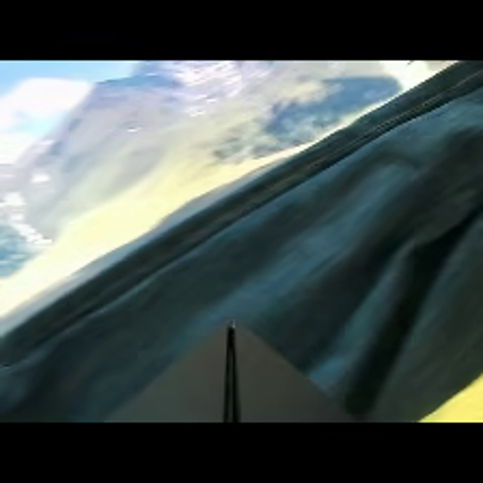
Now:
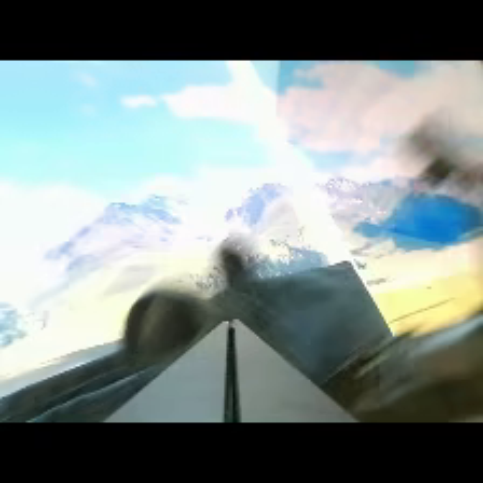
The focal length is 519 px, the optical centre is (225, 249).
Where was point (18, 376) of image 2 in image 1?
[34, 301]
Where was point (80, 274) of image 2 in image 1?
[75, 176]
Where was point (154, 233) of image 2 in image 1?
[148, 108]
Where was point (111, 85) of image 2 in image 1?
out of view
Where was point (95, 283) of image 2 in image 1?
[94, 182]
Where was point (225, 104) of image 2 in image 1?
out of view
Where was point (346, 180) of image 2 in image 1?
out of view
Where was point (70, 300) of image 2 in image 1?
[70, 208]
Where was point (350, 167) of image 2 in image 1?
out of view
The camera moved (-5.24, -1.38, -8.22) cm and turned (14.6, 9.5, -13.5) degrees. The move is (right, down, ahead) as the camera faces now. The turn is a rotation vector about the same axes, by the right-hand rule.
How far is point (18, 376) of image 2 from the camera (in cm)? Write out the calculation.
Same point in image 1: (34, 301)
Lens distortion: small
With the camera's turn undone = (34, 301) rotated by (-14.6, -9.5, 13.5) degrees = (-109, 386)
Parallax in x = -109 − 18 = -127 px
Pixels from centre = -109 − 225 = -334 px
Depth = (focal length × move right − pixels from centre × move ahead) ÷ parallax = (519 × (-5.24) − (-334) × (-8.22)) ÷ (-127) = (-2719.56 − 2745.48) ÷ (-127) = -5465.04 ÷ (-127) = 43.0 cm
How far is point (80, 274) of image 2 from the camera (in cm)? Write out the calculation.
Same point in image 1: (75, 176)
Lens distortion: small
With the camera's turn undone = (75, 176) rotated by (-14.6, -9.5, 13.5) degrees = (-14, 262)
Parallax in x = -14 − 80 = -94 px
Pixels from centre = -14 − 225 = -239 px
Depth = (focal length × move right − pixels from centre × move ahead) ÷ parallax = (519 × (-5.24) − (-239) × (-8.22)) ÷ (-94) = (-2719.56 − 1964.58) ÷ (-94) = -4684.14 ÷ (-94) = 49.8 cm
